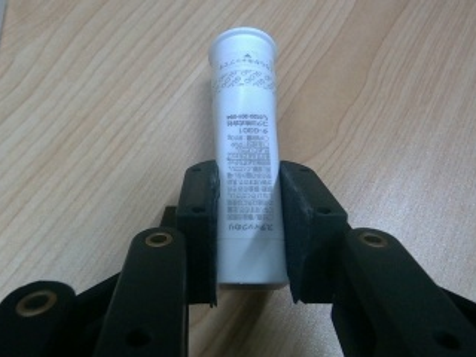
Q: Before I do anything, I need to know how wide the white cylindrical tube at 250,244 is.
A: 1.8 centimetres
